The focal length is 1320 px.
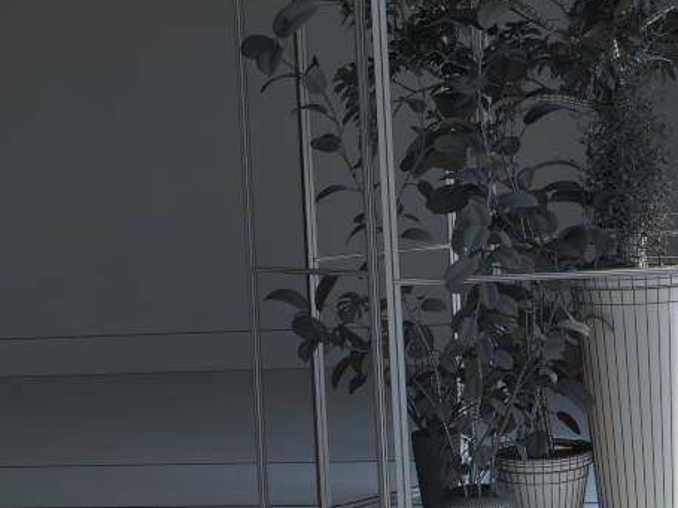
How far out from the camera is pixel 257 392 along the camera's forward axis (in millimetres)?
5229

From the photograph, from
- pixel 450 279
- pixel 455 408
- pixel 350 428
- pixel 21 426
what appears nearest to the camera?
pixel 450 279

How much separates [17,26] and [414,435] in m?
6.81

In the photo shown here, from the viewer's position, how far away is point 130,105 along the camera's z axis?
36.1ft

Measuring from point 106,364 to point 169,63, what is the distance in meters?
2.54

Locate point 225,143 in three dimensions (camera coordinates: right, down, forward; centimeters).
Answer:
(-91, -90, 1082)

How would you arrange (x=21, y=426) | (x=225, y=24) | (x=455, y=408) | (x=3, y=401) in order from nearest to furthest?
1. (x=455, y=408)
2. (x=21, y=426)
3. (x=3, y=401)
4. (x=225, y=24)

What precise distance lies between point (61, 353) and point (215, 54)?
9.21 feet

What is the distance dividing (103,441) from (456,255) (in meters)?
3.07

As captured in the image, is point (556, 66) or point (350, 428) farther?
point (350, 428)

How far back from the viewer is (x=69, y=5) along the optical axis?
11089 mm

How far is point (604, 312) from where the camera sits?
16.6 ft

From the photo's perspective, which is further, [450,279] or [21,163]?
[21,163]

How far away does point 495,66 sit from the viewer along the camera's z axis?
5.25 m

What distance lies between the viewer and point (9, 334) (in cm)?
1142

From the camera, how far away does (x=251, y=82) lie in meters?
10.7

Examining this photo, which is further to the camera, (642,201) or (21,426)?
(21,426)

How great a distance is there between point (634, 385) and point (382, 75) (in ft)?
5.24

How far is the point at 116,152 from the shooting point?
435 inches

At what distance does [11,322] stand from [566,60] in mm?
7789

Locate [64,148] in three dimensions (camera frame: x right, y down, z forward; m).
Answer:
(-2.27, -0.89, 11.18)

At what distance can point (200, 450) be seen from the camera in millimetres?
7702

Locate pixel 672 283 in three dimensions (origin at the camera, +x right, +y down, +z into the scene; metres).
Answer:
(1.27, 0.12, 4.98)
